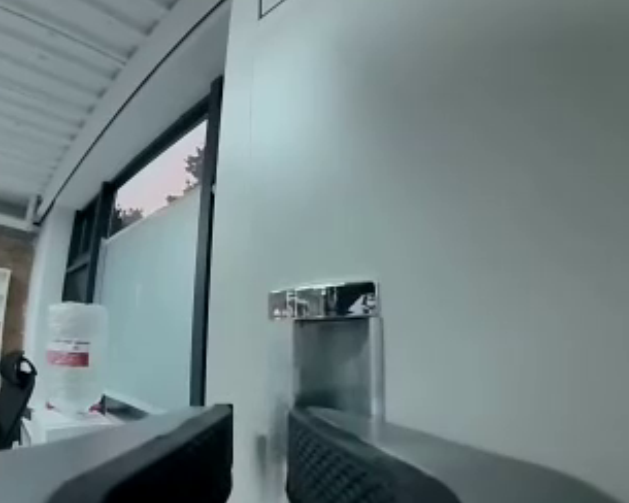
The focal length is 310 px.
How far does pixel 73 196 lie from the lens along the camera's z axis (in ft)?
8.569

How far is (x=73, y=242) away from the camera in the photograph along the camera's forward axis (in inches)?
110.84

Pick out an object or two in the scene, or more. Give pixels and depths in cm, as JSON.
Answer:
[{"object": "latch", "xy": [324, 308], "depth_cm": 11.2}]

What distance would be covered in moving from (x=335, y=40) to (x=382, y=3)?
2.8cm

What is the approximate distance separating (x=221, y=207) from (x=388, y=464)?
0.130 meters

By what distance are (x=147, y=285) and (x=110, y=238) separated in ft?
3.180

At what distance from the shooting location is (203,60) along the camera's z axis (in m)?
1.427

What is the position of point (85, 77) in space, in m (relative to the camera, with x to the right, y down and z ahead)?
(-1.501, -1.209, 1.608)

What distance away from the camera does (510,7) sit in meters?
0.087

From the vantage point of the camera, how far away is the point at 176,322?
1.440m

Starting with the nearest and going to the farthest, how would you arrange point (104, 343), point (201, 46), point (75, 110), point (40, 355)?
point (104, 343) → point (201, 46) → point (75, 110) → point (40, 355)

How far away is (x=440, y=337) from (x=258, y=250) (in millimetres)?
80

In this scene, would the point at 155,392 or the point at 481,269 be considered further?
the point at 155,392

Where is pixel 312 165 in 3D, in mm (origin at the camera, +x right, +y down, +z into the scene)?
(0, -36, 128)

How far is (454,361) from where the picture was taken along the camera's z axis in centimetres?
9.5

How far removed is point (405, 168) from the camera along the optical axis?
0.112m

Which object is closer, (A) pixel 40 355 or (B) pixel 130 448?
(B) pixel 130 448

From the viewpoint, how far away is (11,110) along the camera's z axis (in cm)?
162.7
